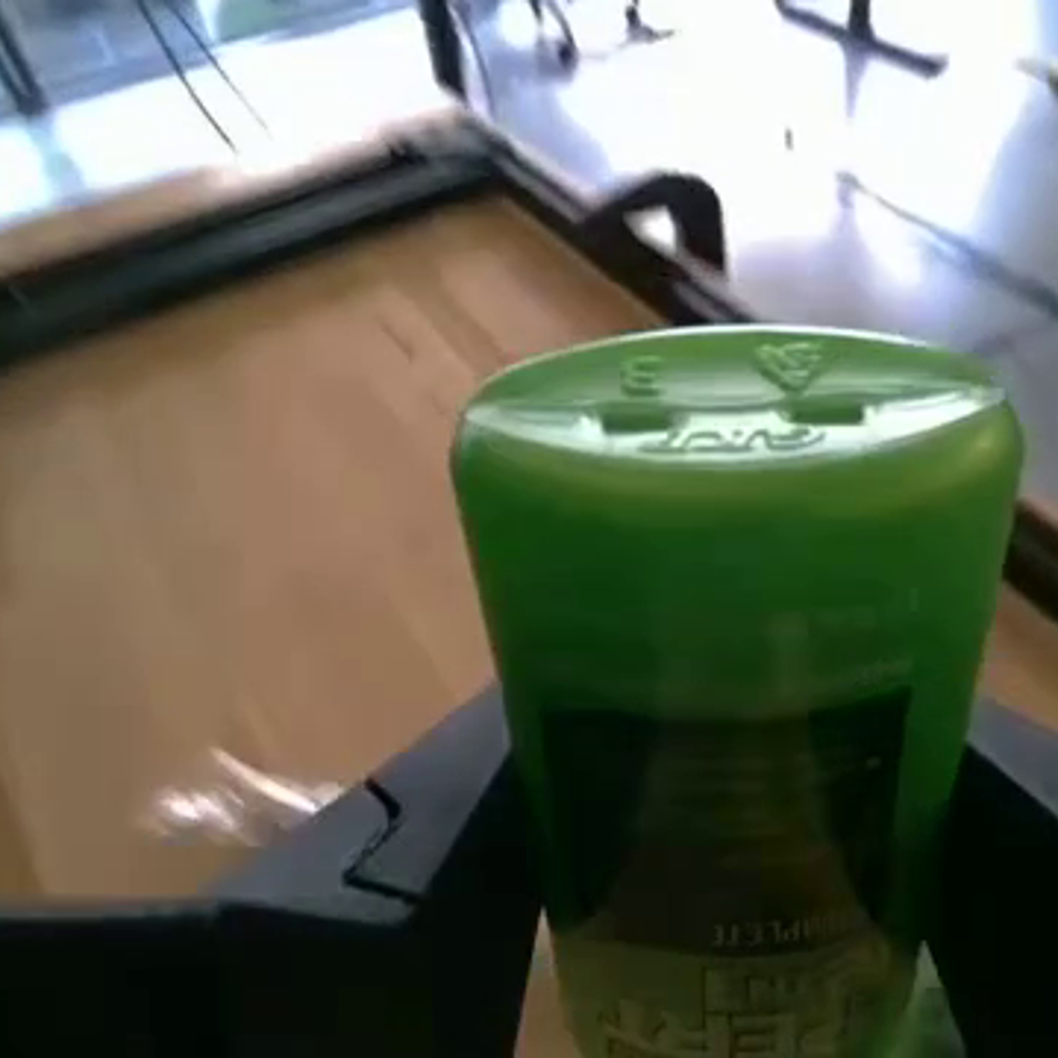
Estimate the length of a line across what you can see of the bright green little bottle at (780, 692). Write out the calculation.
Physical size ≈ 3.7 cm
Edges: (504, 692), (974, 692)
Size in pixels = 974 − 504 = 470 px
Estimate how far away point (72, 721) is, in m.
0.327
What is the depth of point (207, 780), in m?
0.305
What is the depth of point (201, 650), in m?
0.345
